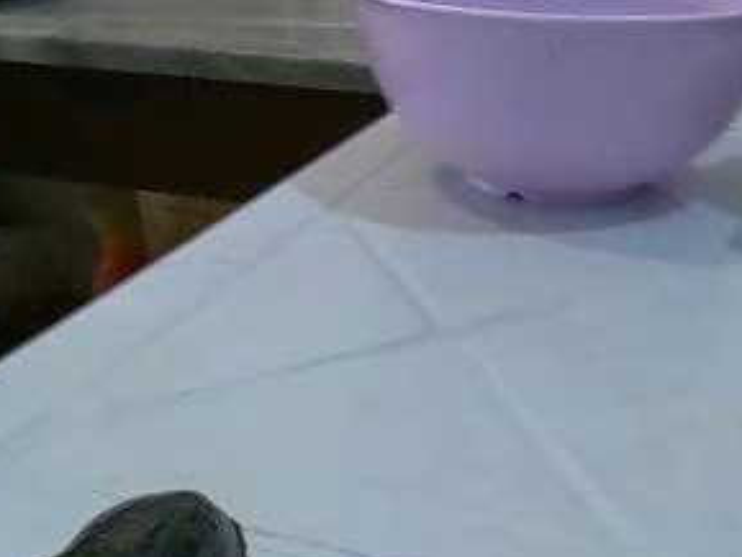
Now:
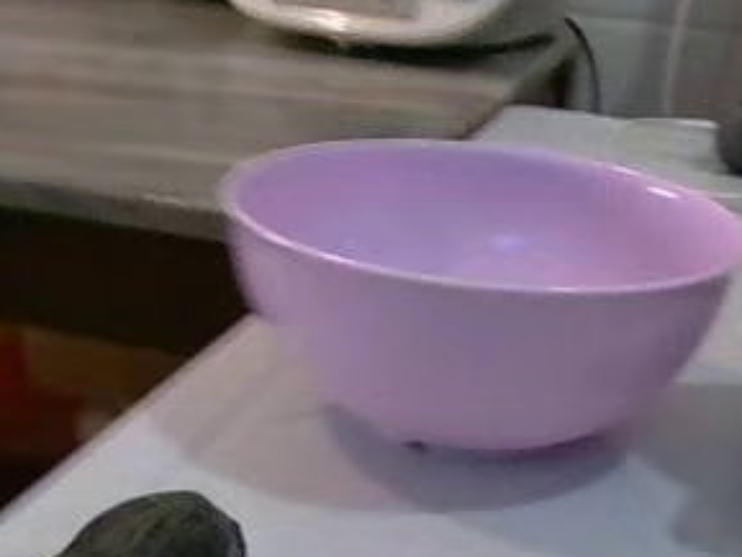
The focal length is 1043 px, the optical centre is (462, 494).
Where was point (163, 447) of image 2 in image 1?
[300, 202]
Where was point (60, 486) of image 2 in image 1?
[228, 228]
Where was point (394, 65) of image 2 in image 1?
out of view
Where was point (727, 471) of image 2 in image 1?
out of view
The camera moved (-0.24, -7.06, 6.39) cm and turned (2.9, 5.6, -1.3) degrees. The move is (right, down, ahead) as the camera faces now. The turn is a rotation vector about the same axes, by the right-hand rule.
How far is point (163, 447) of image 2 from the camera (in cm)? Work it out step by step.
Same point in image 1: (300, 202)
Lens distortion: small
Without the rotation = (300, 202) rotated by (-2.9, -5.6, 1.3) degrees = (203, 248)
Disparity in y = 248 - 447 = -199 px
Pixels from centre = 248 - 494 = -246 px
Depth = (focal length * move down - pixels from centre * move ahead) / disparity = (1043 * (-7.06) - (-246) * 6.39) / (-199) = (-7363.58 - (-1571.94)) / (-199) = -5791.64 / (-199) = 29.1 cm
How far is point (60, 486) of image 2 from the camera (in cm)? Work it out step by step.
Same point in image 1: (228, 228)
Lens distortion: small
Without the rotation = (228, 228) rotated by (-2.9, -5.6, 1.3) degrees = (127, 271)
Disparity in y = 271 - 486 = -215 px
Pixels from centre = 271 - 494 = -223 px
Depth = (focal length * move down - pixels from centre * move ahead) / disparity = (1043 * (-7.06) - (-223) * 6.39) / (-215) = (-7363.58 - (-1424.97)) / (-215) = -5938.61 / (-215) = 27.6 cm
